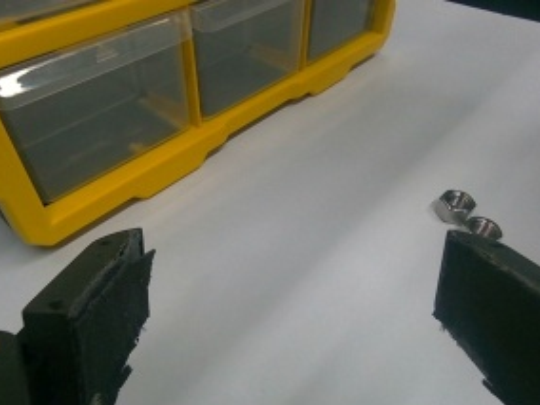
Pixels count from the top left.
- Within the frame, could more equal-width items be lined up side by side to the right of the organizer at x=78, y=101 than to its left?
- yes
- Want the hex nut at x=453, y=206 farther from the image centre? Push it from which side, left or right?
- left
